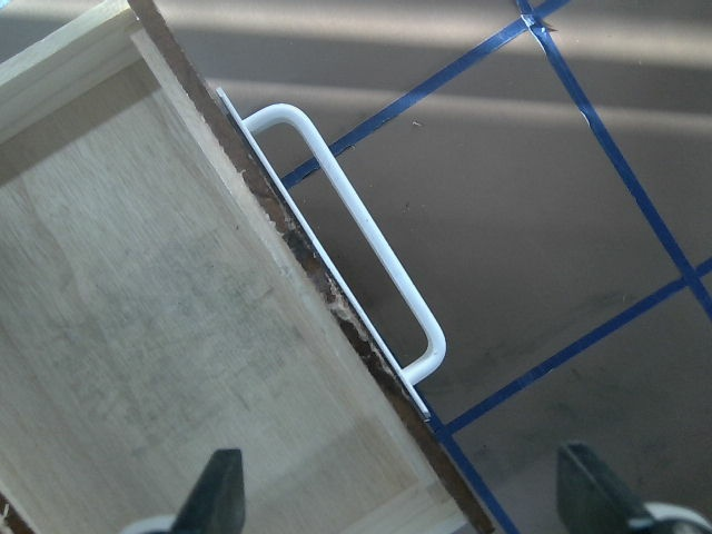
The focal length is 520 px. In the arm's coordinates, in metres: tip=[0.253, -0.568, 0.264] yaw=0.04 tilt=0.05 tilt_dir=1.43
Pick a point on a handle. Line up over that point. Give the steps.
Handle: pixel (280, 114)
Spot straight below the gripper: (383, 380)
Offset right in the picture ≈ -0.048 m
Offset up in the picture ≈ 0.132 m
Picture right, in the arm's axes = (cos(yaw), sin(yaw)) = (cos(0.04), sin(0.04)) = (0.999, 0.040)
Picture up, in the arm's axes = (-sin(yaw), cos(yaw)) = (-0.040, 0.999)
Move = offset right · picture right + offset up · picture up = -0.048 · (0.999, 0.040) + 0.132 · (-0.040, 0.999) = (-0.053, 0.130) m
New position = tip + move = (0.253, -0.568) + (-0.053, 0.130) = (0.200, -0.438) m
Length of the move = √((-0.053)² + 0.130²) = 0.140 m
Lined up before the move (within 0.02 m)? 0.140 ≥ 0.02, so no
